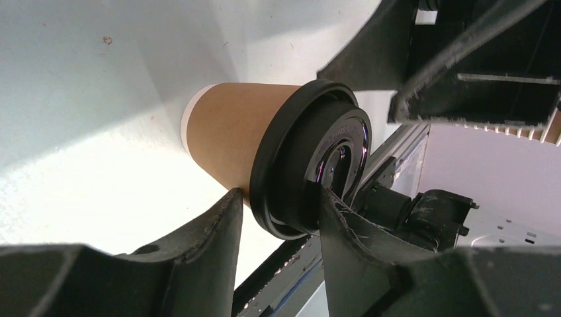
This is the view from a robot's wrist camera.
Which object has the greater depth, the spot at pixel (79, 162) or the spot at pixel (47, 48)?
The spot at pixel (79, 162)
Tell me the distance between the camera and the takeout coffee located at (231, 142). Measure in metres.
Around 0.138m
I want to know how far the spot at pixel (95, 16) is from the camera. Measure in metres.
Around 0.132m
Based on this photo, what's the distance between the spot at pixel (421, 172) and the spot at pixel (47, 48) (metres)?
Around 0.766m
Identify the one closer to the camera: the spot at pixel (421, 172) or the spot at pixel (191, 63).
The spot at pixel (191, 63)
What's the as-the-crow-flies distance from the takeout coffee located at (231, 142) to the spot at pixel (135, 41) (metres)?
Around 0.076m
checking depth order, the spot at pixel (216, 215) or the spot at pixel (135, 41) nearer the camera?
The spot at pixel (216, 215)
